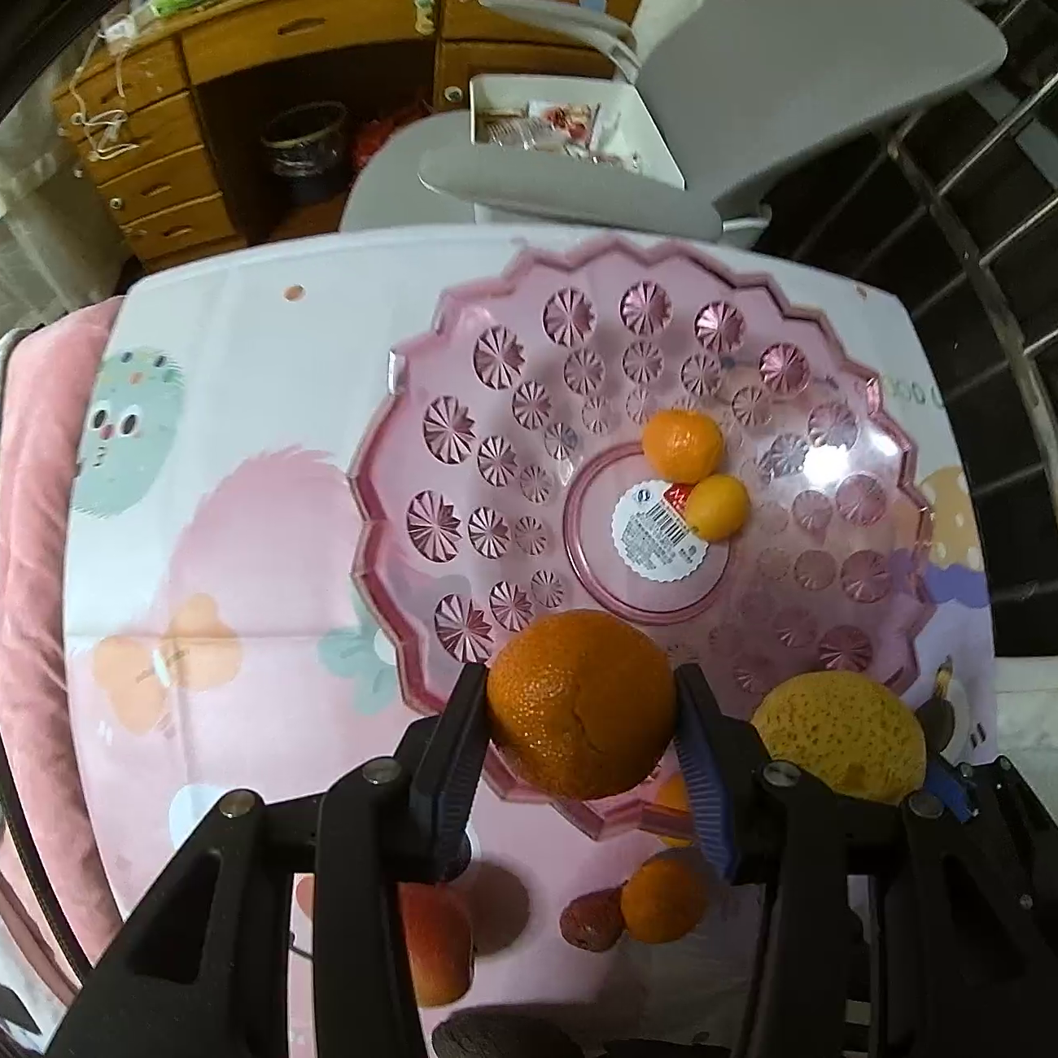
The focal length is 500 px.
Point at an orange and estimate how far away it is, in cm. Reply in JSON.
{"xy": [582, 705], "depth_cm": 9.6}
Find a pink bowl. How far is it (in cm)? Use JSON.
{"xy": [448, 522], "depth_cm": 20.3}
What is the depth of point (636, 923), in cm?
19.0
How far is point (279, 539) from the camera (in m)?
0.22
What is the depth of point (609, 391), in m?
0.26
